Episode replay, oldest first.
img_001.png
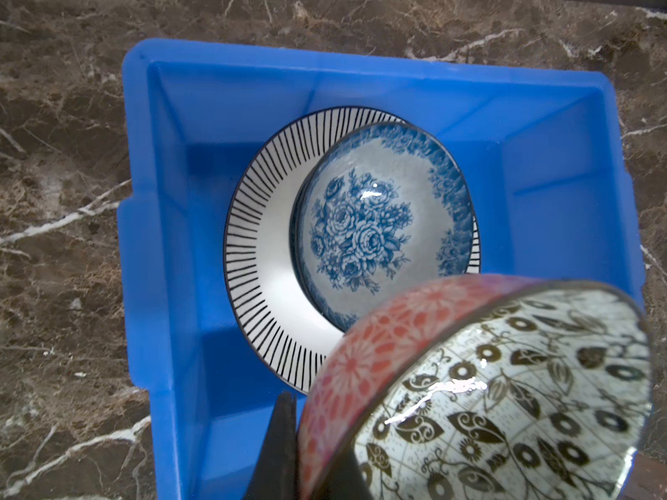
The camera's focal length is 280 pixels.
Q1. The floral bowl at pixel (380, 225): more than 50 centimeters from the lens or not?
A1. no

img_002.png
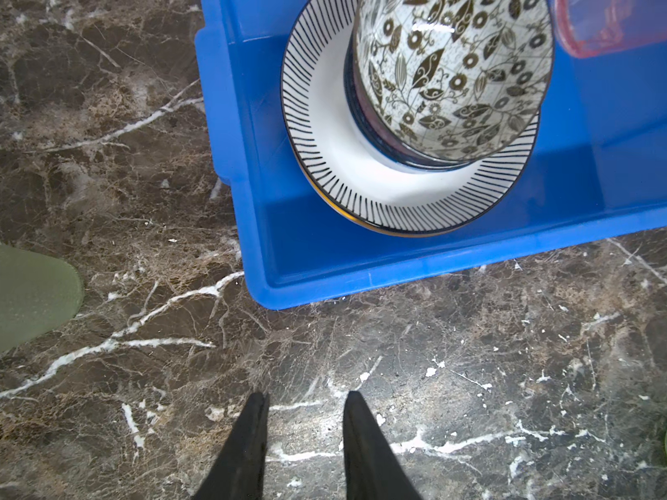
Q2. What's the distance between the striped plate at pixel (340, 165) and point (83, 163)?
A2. 23.6 centimeters

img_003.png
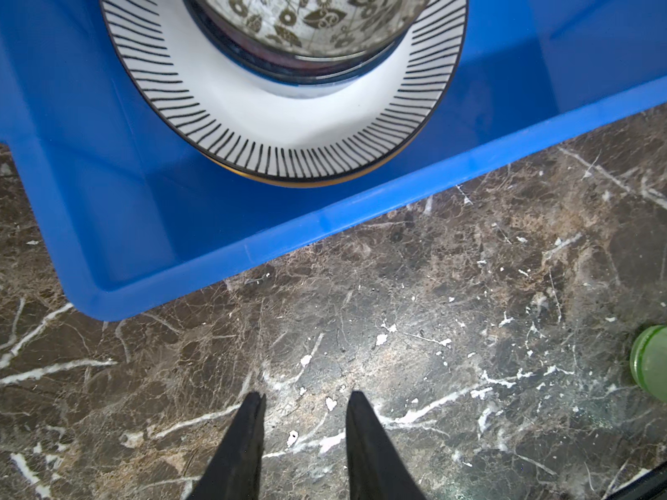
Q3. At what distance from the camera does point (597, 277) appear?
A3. 28.0 centimeters

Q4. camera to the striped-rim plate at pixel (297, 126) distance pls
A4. 17.8 centimeters

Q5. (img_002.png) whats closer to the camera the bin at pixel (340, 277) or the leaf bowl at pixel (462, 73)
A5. the bin

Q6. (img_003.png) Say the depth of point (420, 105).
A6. 17.5 centimeters

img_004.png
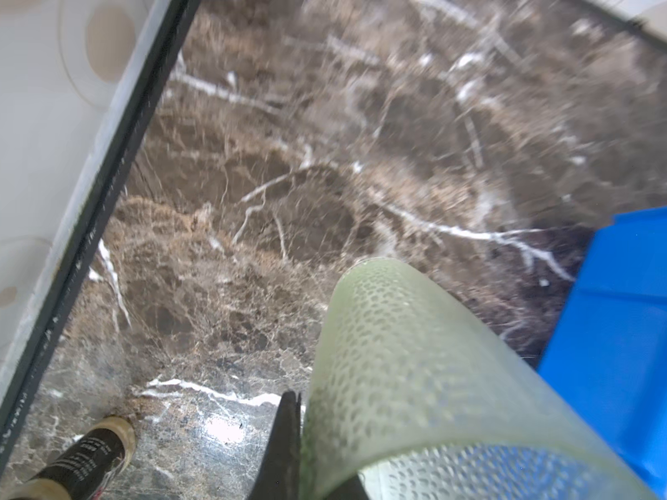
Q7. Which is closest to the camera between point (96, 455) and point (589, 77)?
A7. point (96, 455)

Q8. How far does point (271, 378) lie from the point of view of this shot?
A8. 23.0 centimeters

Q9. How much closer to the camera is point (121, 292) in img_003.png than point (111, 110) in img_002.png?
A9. 13.7 centimeters

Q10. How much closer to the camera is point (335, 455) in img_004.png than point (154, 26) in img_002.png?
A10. 19.2 centimeters

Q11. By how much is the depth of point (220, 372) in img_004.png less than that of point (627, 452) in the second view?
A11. 8.1 centimeters

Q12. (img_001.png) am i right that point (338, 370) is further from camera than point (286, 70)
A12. no

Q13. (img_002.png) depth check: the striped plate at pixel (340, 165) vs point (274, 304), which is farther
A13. the striped plate at pixel (340, 165)

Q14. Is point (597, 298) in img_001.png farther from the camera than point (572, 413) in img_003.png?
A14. no

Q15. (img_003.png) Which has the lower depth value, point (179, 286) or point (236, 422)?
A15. point (236, 422)

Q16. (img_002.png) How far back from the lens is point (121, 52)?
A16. 24.7 centimeters

